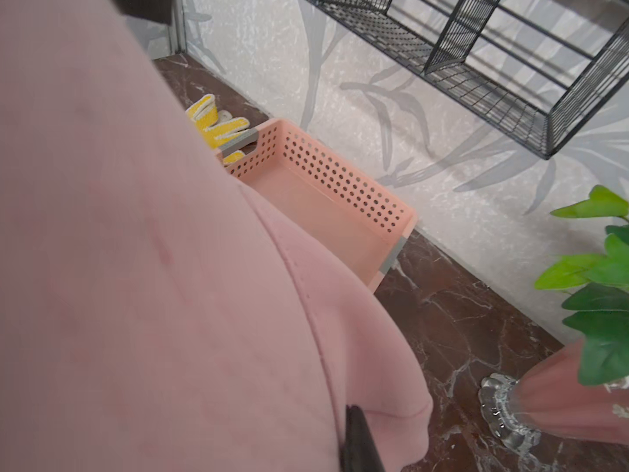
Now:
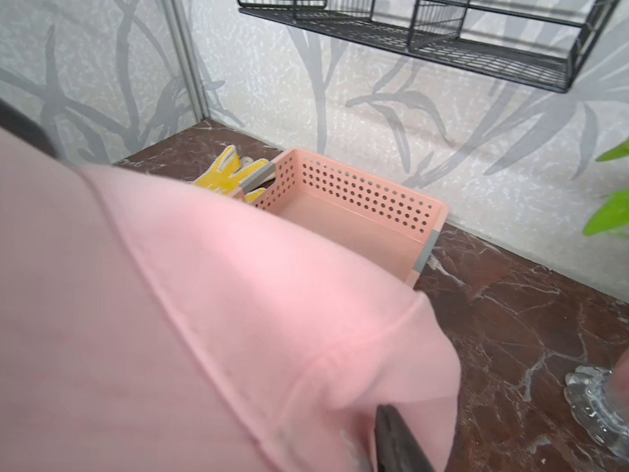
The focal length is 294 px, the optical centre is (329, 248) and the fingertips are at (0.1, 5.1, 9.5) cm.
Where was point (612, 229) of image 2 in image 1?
[555, 288]
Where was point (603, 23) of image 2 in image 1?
[592, 112]
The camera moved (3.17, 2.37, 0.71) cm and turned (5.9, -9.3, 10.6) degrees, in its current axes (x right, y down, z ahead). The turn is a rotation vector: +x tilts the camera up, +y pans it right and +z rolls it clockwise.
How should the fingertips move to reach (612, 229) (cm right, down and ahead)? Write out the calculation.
In image 1: (555, 288)
Lens distortion: small, but non-square pixels can throw off triangulation
Estimated depth: about 17.1 cm
Right of the camera = (x - centre x) * depth / focal length = (612 - 329) * 17.1 / 294 = 16.5 cm
Down from the camera = (y - centre y) * depth / focal length = (229 - 248) * 17.1 / 294 = -1.1 cm
From the fingertips = (right, down, depth) - fingertips = (16.5, -1.1, 17.1) - (0.1, 5.1, 9.5) = (16.4, -6.2, 7.6) cm
Between the fingers? no
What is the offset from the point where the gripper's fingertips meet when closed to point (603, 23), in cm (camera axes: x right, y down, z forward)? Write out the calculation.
In image 1: (592, 112)
Lens distortion: small, but non-square pixels can throw off triangulation
Estimated depth: about 18.2 cm
Right of the camera: about 17.0 cm
Down from the camera: about -13.0 cm
From the fingertips = (right, down, depth) - fingertips = (17.0, -13.0, 18.2) - (0.1, 5.1, 9.5) = (16.9, -18.1, 8.7) cm
Between the fingers? no
